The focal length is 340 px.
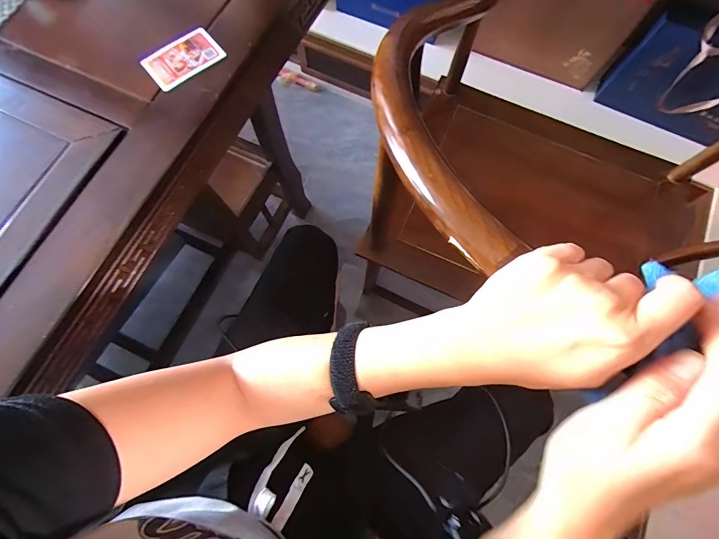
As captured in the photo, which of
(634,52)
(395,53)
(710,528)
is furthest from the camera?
(634,52)

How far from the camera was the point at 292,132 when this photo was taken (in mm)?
1296

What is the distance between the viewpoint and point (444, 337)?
0.238 metres

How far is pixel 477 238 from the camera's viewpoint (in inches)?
9.24

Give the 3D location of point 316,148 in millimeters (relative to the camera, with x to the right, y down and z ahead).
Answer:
(-169, -482, 1343)

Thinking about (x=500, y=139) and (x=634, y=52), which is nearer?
(x=500, y=139)

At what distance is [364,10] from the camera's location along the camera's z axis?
1030 mm

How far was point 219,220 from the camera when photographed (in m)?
0.860

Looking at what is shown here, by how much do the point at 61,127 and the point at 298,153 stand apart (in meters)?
0.906

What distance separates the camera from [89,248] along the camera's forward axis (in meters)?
0.345

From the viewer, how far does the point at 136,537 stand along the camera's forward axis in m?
0.196

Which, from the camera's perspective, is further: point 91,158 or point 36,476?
point 91,158

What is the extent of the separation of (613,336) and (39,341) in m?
0.462

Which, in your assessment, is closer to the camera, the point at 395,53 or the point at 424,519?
the point at 395,53

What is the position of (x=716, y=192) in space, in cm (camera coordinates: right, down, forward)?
(100.6, -21.8, 95.0)

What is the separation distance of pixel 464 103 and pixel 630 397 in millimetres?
691

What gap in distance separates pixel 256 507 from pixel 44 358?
25.4cm

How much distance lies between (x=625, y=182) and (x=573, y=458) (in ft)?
2.442

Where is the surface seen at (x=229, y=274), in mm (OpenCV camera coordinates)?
(-368, 15, 953)

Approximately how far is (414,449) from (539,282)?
41.2 cm

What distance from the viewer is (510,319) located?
21.3 centimetres

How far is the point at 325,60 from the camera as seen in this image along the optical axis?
122.9 centimetres

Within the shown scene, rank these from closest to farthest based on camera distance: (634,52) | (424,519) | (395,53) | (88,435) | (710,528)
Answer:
(88,435), (395,53), (424,519), (710,528), (634,52)
